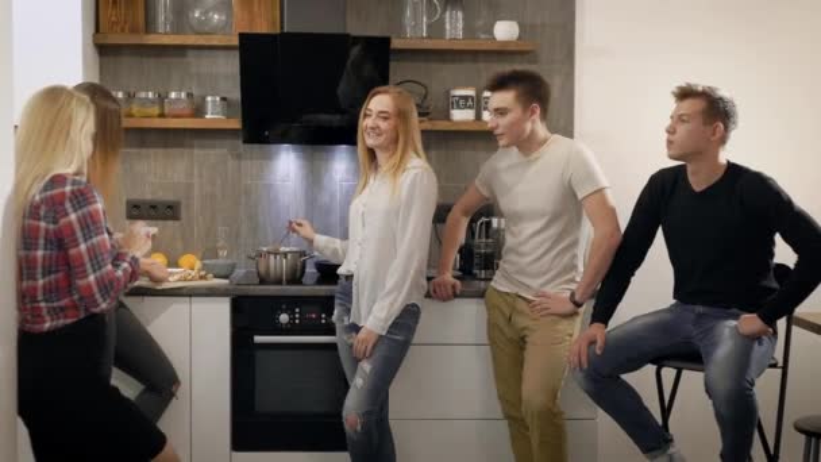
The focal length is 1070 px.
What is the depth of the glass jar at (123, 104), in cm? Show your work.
Opposite edges: (119, 90), (131, 116)
Physical span ≈ 12.1 cm
Span in the image = √((131 - 119)² + (116 - 90)²) = 29 px
Distance = focal length · physical span / span in the image = 1070 · 12.1 / 29 = 446.4 cm
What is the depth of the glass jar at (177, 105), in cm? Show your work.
Opposite edges: (163, 104), (194, 104)
Physical span ≈ 13.0 cm
Span in the image = 194 - 163 = 31 px
Distance = focal length · physical span / span in the image = 1070 · 13.0 / 31 = 448.7 cm
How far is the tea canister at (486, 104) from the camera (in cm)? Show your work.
Opposite edges: (486, 90), (485, 121)
Physical span ≈ 13.2 cm
Span in the image = √((486 - 485)² + (121 - 90)²) = 31 px
Distance = focal length · physical span / span in the image = 1070 · 13.2 / 31 = 455.6 cm
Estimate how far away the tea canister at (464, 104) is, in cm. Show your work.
Opposite edges: (462, 87), (462, 121)
Physical span ≈ 14.2 cm
Span in the image = 121 - 87 = 34 px
Distance = focal length · physical span / span in the image = 1070 · 14.2 / 34 = 446.9 cm
